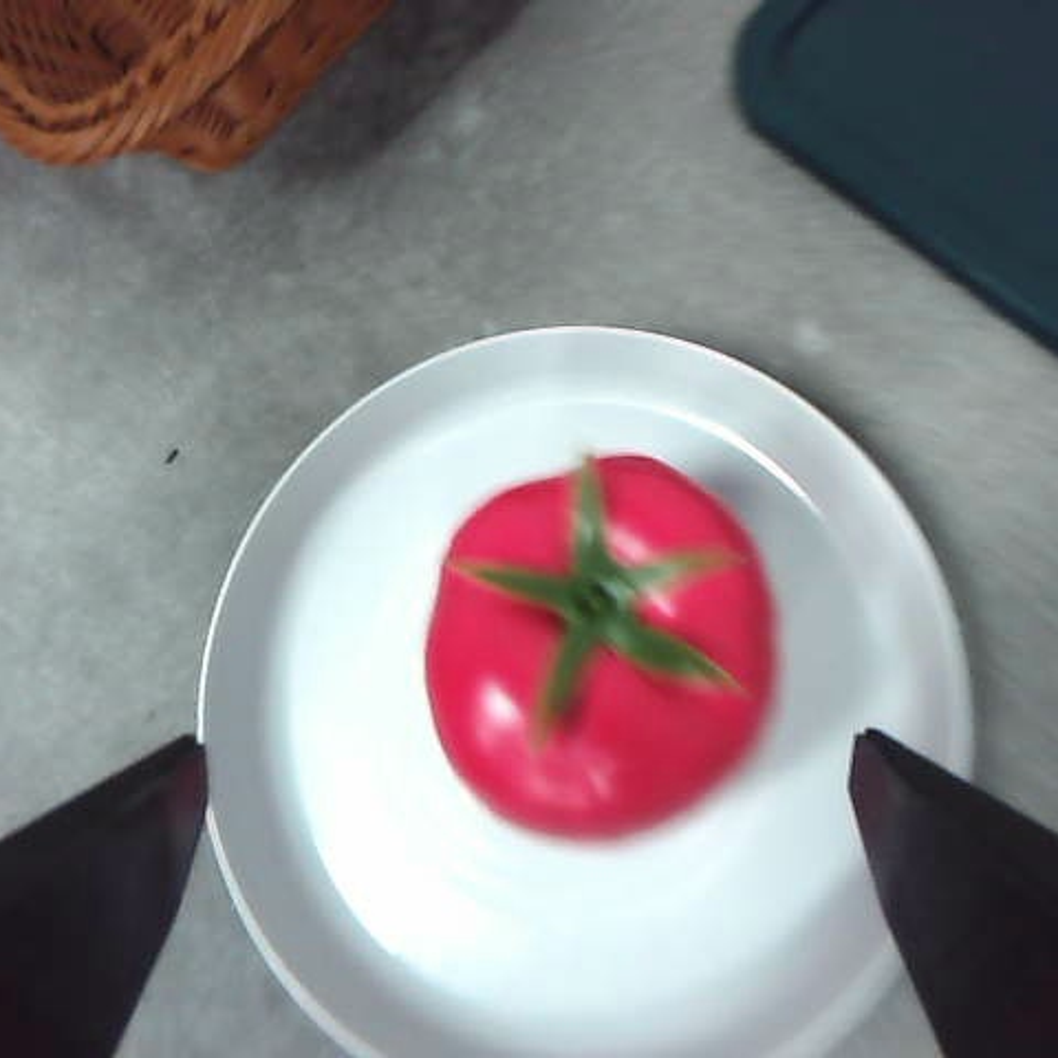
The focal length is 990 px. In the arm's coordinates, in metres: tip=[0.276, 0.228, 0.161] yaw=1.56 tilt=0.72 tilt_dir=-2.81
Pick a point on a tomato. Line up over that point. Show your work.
Tomato: at (600, 644)
Where the gripper would land: (644, 792)
Offset right in the picture ≈ -0.006 m
Offset up in the picture ≈ 0.027 m
Picture right, in the arm's axes = (cos(yaw), sin(yaw)) = (cos(1.56), sin(1.56)) = (0.011, 1.000)
Picture up, in the arm's axes = (-sin(yaw), cos(yaw)) = (-1.000, 0.011)
Move = offset right × picture right + offset up × picture up = -0.006 × (0.011, 1.000) + 0.027 × (-1.000, 0.011) = (-0.027, -0.006) m
New position = tip + move = (0.276, 0.228) + (-0.027, -0.006) = (0.249, 0.222) m
Distance to move = √((-0.027)² + (-0.006)²) = 0.028 m
Lined up before moving (within 0.02 m)? 0.028 ≥ 0.02, so no
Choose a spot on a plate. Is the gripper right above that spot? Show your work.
Plate: at (338, 664)
Where the gripper would land: (644, 792)
Offset right in the picture ≈ -0.089 m
Offset up in the picture ≈ 0.035 m
Picture right, in the arm's axes = (cos(yaw), sin(yaw)) = (cos(1.56), sin(1.56)) = (0.011, 1.000)
Picture up, in the arm's axes = (-sin(yaw), cos(yaw)) = (-1.000, 0.011)
Move = offset right × picture right + offset up × picture up = -0.089 × (0.011, 1.000) + 0.035 × (-1.000, 0.011) = (-0.036, -0.089) m
New position = tip + move = (0.276, 0.228) + (-0.036, -0.089) = (0.240, 0.139) m
Distance to move = √((-0.036)² + (-0.089)²) = 0.096 m
Lined up (within 0.02 m)? 0.096 ≥ 0.02, so no
